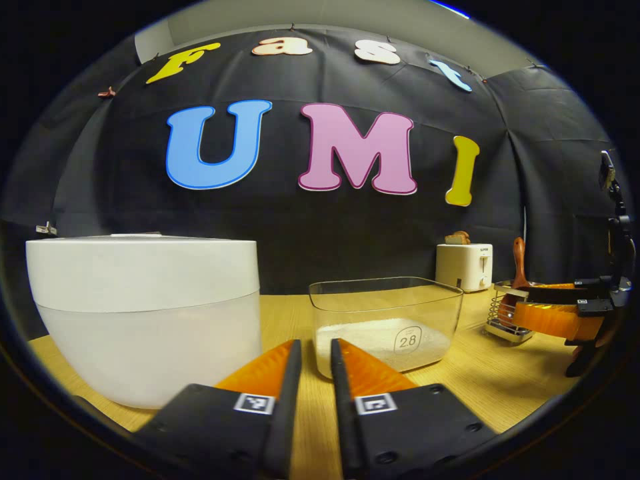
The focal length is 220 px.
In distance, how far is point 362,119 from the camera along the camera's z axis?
53.5 cm

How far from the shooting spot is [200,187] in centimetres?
50.7

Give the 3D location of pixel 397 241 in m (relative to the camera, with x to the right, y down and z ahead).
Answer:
(0.235, 0.003, 0.617)

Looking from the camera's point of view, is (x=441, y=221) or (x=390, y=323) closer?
(x=390, y=323)

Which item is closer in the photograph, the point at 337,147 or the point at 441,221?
the point at 337,147

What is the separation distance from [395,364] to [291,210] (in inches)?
18.59

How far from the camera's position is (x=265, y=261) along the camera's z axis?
57.9 cm

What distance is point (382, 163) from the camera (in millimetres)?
562

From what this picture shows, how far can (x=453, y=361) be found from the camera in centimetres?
21.8

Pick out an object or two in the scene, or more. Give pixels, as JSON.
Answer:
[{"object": "rice cooker", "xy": [143, 313]}, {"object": "table", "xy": [490, 380]}]

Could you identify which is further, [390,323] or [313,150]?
[313,150]

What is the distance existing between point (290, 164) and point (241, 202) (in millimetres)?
175

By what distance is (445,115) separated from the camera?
0.563 metres

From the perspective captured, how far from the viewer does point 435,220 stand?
0.623 metres

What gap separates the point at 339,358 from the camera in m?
0.112

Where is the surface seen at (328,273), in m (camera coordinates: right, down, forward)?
(0.024, 0.110, 0.607)

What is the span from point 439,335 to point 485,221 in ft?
2.201

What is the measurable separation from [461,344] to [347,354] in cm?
28.4
